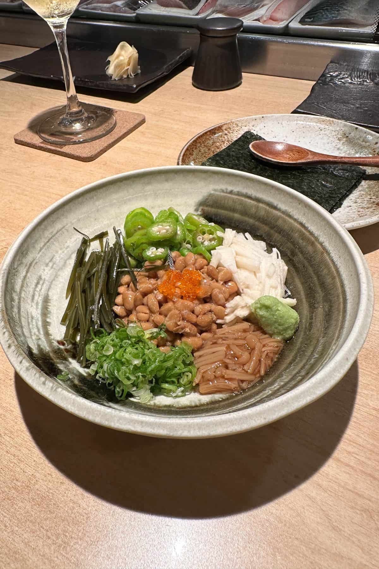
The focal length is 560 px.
How long is the cork coaster seen at (86, 147) in actual size in mm? Tell me briefly.
=> About 115 mm.
How far does the cork coaster seen at (86, 147) lie from the point of view of this shot in mm? Tell me briefly.
=> It's roughly 481 mm from the lens.
How long is the soy sauce dispenser seen at (218, 55), as best you can tell in mm? Tell me briefly.
=> It measures roughly 73 mm.
